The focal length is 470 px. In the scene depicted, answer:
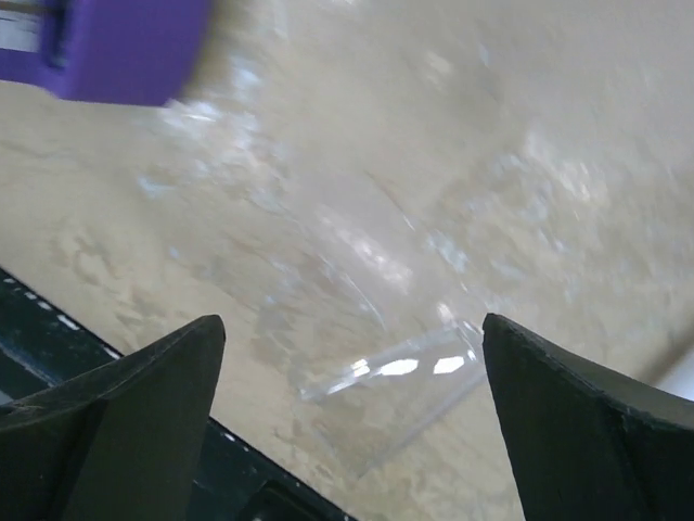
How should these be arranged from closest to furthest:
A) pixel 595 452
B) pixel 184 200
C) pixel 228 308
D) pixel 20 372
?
pixel 595 452 < pixel 184 200 < pixel 228 308 < pixel 20 372

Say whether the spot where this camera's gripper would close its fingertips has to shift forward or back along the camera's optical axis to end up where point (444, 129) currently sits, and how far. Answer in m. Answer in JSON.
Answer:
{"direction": "forward", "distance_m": 0.116}

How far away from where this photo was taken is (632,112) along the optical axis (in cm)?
23.8

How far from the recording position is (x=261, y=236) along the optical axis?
313 mm

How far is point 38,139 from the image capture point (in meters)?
0.330

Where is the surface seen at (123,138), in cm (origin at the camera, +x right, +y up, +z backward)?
(-14.8, 8.1, -31.3)

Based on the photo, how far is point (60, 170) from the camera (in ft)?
1.096

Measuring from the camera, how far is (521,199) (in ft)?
0.871

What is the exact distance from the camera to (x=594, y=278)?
0.887 ft

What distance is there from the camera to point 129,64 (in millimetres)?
244

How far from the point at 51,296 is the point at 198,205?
16.2 cm

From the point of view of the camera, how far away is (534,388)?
0.105 m

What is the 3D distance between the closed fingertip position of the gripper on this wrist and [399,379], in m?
0.188

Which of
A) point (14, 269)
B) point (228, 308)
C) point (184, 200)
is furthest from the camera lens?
point (14, 269)

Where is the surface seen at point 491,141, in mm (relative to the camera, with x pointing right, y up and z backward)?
(80, 66, -259)

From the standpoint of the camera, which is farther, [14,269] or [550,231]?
[14,269]

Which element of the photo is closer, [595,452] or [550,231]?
[595,452]

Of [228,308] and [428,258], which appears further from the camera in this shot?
[228,308]

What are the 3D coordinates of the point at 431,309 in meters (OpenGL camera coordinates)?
(0.054, -0.032, -0.302)

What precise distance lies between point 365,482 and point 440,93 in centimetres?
28.7

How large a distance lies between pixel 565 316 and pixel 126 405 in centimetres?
26.1

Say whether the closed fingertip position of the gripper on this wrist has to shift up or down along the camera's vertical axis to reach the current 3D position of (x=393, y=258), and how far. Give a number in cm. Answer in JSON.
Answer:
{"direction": "up", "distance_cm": 2.9}

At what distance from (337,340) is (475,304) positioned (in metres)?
0.097

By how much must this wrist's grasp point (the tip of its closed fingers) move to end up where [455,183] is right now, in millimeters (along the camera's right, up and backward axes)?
(62, 72, -124)

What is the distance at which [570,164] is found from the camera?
0.253 meters

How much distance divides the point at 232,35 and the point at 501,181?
176 millimetres

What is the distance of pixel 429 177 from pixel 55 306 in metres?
0.313
